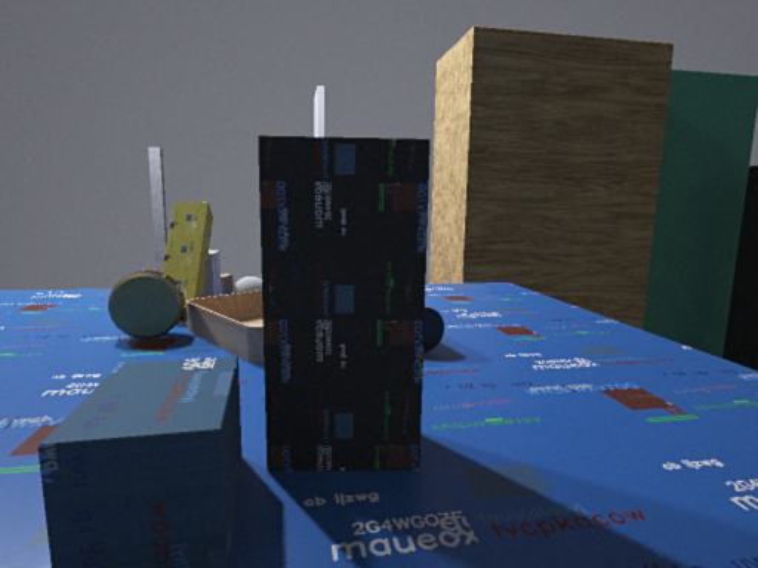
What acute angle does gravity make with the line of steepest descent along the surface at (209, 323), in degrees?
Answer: 0°.
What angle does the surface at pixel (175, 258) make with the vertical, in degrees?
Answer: 39°.
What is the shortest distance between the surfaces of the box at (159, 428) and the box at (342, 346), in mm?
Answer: 17 mm.
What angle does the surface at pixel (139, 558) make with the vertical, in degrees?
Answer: 0°.
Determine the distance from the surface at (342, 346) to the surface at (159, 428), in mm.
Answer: 114 mm.
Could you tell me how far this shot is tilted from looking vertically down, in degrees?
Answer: 81°.
